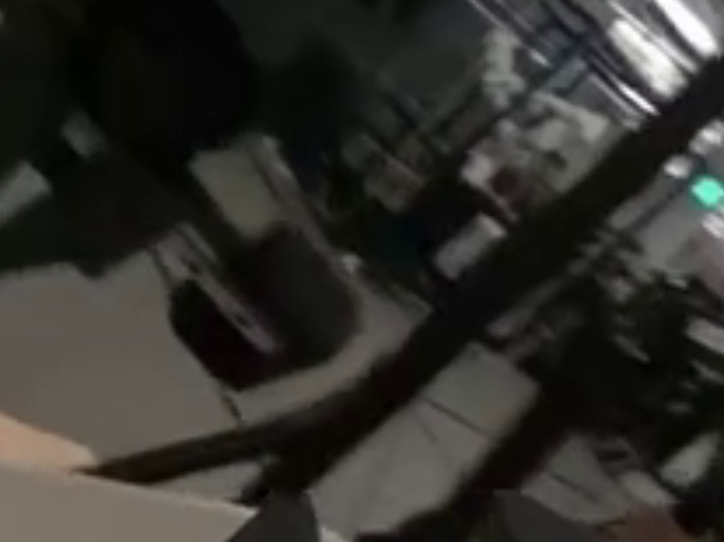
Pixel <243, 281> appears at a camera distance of 33.1 centimeters.
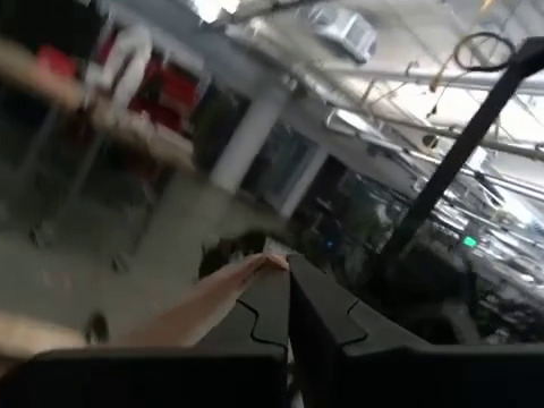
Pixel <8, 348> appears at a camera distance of 67.5 centimeters.
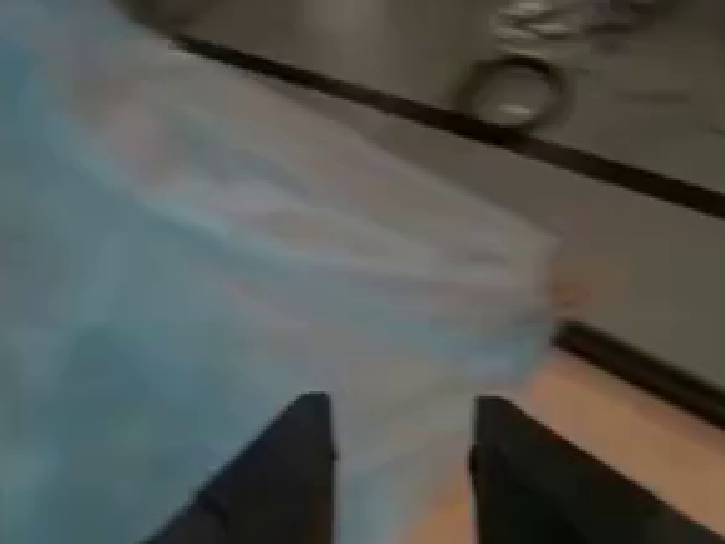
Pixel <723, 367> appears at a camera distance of 147.9 centimeters.
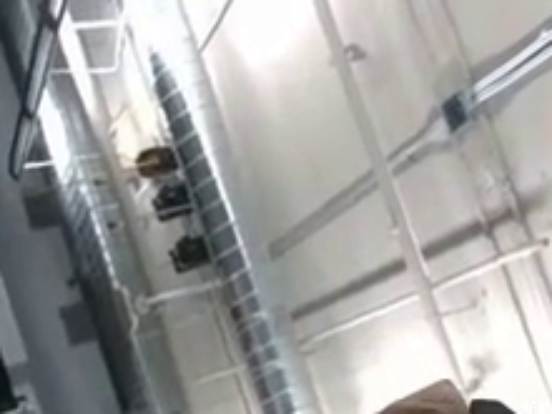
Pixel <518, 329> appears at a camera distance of 298.7 centimeters.
